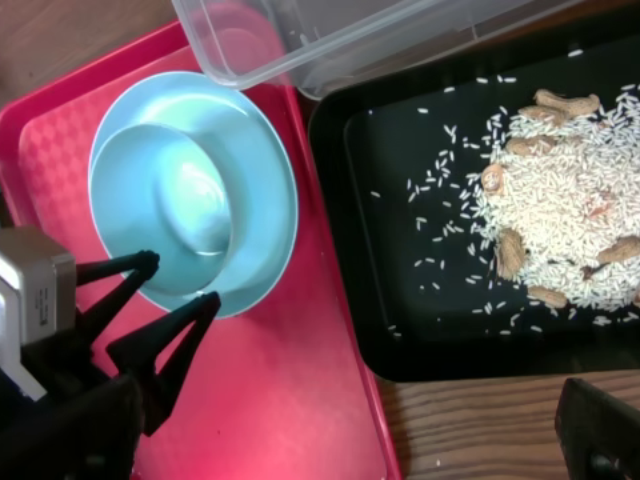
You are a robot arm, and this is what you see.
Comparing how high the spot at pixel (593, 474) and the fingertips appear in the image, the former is lower.
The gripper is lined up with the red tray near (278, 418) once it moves 6.1 centimeters to the left and 21.6 centimeters down.
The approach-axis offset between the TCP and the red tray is 19.5 centimeters.
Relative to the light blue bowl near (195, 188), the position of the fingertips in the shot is lower.
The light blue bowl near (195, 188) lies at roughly 33.6 centimeters from the camera.
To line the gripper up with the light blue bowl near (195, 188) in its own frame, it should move 12.1 centimeters to the left and 3.3 centimeters down.
